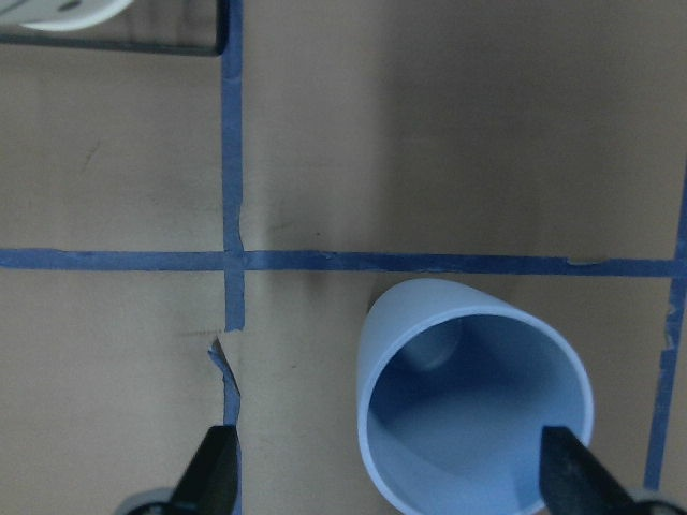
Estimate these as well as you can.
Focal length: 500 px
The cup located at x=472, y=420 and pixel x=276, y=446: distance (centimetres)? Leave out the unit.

10.3

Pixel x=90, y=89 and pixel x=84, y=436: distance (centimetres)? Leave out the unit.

16.7

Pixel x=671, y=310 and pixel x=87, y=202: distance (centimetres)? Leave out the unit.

28.8

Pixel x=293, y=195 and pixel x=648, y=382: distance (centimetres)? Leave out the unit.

20.6

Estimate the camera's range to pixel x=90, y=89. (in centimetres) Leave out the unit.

21.5

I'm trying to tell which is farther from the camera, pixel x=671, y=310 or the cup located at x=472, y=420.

pixel x=671, y=310

